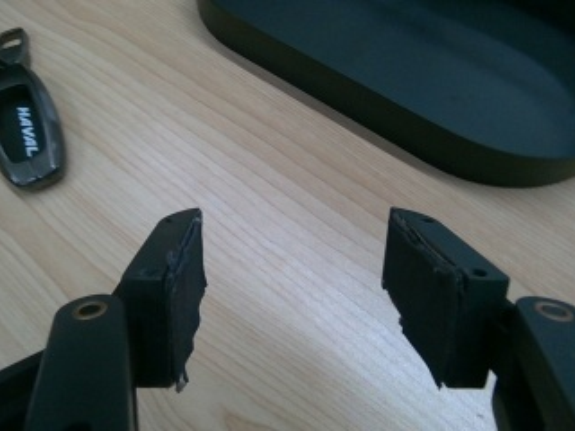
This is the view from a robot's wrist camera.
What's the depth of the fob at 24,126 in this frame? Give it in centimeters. 21.7 centimetres
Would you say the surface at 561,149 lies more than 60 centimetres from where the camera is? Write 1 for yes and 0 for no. 0
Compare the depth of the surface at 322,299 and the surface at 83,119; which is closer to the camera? the surface at 322,299
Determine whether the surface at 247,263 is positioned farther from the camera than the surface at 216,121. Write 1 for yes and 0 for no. 0
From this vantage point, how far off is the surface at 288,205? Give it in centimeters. 20.9 centimetres
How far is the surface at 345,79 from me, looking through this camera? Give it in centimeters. 21.4 centimetres
